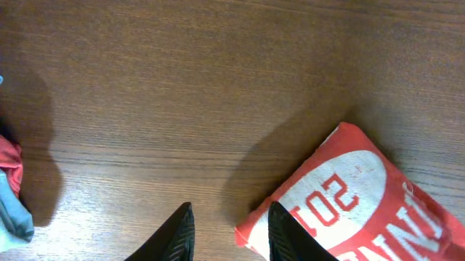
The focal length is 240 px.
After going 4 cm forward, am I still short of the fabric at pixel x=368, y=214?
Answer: yes
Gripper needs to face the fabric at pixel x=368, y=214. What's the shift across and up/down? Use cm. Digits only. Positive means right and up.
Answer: [10.2, -6.1]
